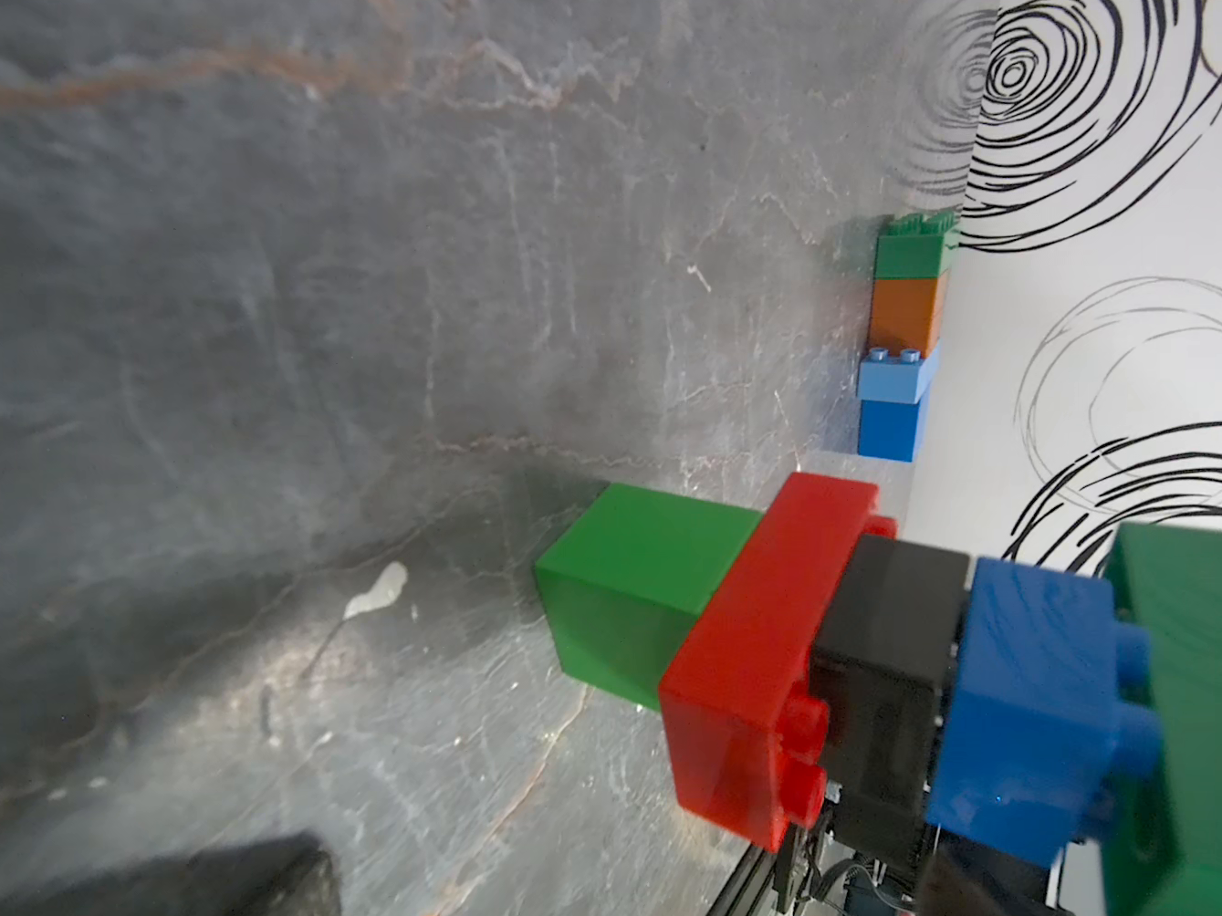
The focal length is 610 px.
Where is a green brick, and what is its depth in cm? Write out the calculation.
Position in the image: (627, 576)
Edge pixels: (575, 677), (672, 494)
Size in the image = √((672 - 575)² + (677 - 494)²) = 207 px
Physical size ≈ 4.4 cm
Distance from the camera = focal length · physical size / size in the image = 610 · 4.4 / 207 = 13.0 cm
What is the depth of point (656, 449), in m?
0.162
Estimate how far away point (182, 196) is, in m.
0.065
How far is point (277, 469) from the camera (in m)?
0.078
